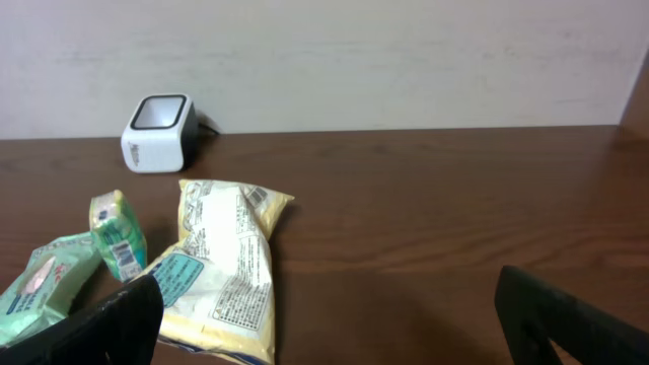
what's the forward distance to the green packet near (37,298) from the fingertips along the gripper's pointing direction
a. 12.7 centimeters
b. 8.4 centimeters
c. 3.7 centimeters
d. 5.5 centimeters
a.
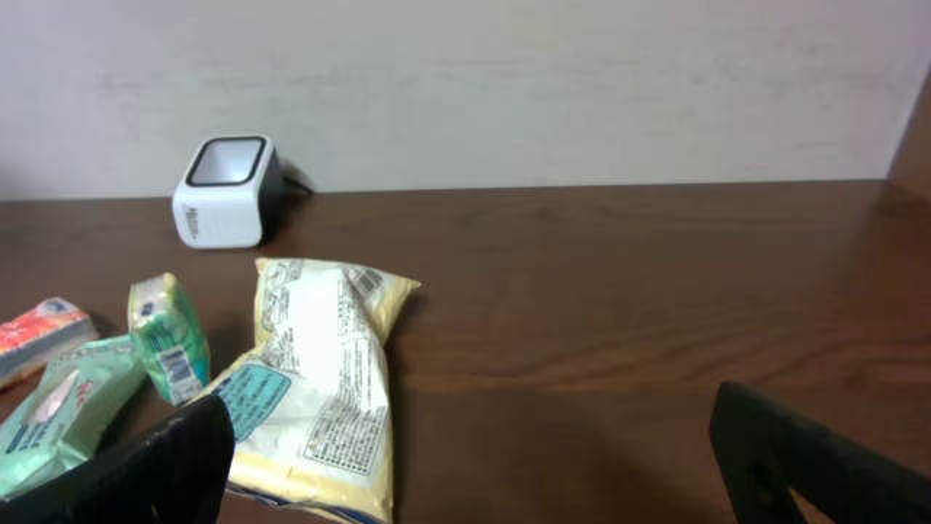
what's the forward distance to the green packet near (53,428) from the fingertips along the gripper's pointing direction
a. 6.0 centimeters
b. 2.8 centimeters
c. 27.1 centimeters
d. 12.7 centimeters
d.
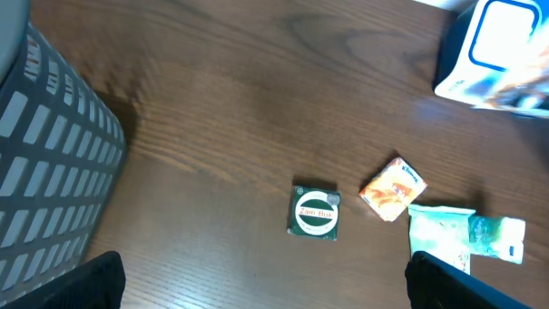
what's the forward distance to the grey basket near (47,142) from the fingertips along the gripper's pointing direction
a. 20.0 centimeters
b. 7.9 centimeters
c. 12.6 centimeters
c.
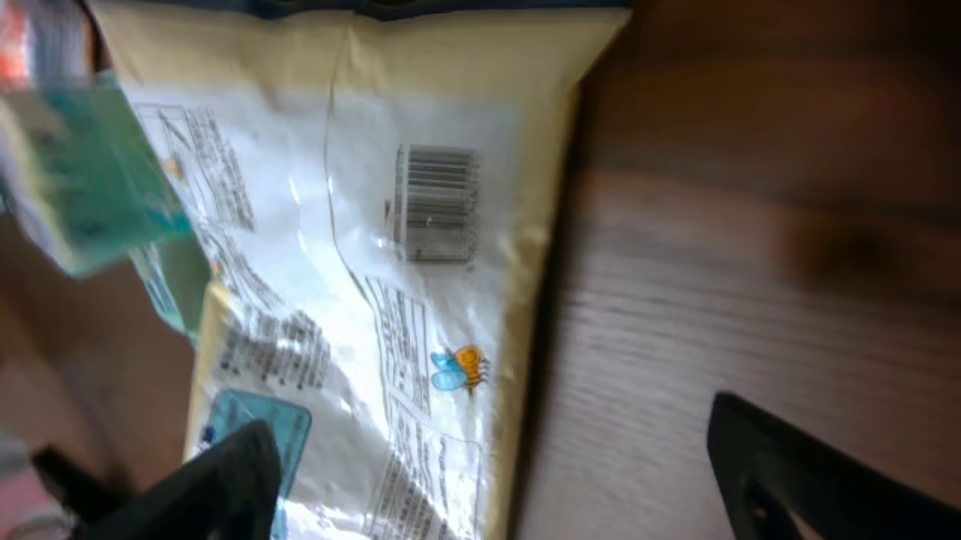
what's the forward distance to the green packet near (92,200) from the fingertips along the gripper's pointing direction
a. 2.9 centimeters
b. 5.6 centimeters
b.
